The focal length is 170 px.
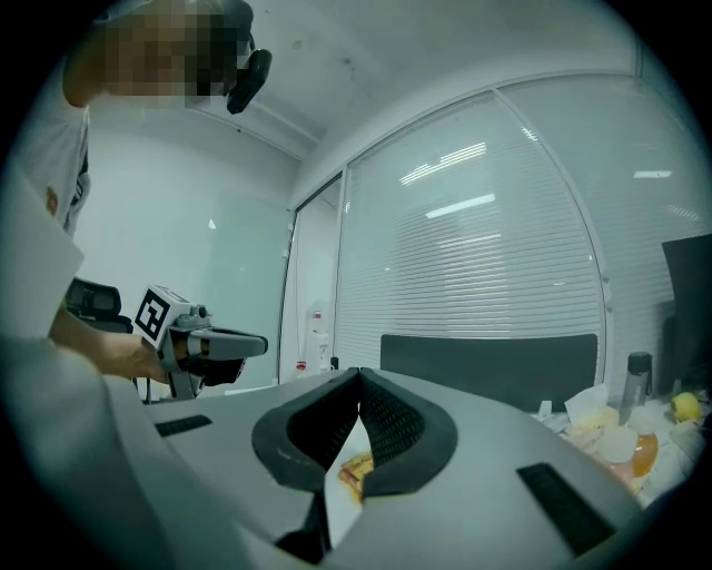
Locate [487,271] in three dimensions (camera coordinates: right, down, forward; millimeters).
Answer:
(485, -49, 535)

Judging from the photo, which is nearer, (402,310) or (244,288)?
(402,310)

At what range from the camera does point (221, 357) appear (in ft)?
0.562

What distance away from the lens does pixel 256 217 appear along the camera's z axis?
5.312 feet

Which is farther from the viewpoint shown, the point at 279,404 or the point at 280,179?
the point at 280,179

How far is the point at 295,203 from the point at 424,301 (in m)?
1.857

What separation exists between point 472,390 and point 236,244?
6.732ft

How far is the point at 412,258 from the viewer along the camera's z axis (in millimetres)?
769

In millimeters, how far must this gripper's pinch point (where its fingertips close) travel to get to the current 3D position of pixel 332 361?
778

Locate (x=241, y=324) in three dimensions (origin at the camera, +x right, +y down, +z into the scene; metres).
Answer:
(-1.110, 0.385, 1.397)

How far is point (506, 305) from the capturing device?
46.8 centimetres

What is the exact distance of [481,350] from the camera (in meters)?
0.462

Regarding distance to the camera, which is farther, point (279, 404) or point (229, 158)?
point (229, 158)

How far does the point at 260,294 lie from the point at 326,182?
1.295 meters

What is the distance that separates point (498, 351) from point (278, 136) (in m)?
3.114

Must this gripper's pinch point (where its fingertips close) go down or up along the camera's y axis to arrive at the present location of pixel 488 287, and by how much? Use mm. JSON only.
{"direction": "up", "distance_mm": 40}

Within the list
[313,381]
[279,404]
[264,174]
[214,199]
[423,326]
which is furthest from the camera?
[264,174]

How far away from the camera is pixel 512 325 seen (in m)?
0.441

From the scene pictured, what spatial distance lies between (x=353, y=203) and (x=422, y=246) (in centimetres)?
68.2

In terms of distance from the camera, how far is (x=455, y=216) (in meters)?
0.653

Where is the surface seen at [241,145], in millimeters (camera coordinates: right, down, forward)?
(-1501, -1799, 1535)

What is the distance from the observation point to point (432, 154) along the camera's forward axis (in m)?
0.778

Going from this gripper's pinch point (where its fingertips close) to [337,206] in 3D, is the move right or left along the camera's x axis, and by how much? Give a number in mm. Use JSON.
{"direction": "left", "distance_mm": 174}

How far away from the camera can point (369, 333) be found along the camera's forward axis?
2.774 feet

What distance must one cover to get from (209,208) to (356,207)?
1527 mm

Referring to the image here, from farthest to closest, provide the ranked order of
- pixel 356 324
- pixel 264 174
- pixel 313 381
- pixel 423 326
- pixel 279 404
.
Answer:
1. pixel 264 174
2. pixel 356 324
3. pixel 423 326
4. pixel 313 381
5. pixel 279 404

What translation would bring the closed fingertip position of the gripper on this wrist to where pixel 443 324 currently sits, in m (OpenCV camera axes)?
(0.346, 0.107, 0.510)
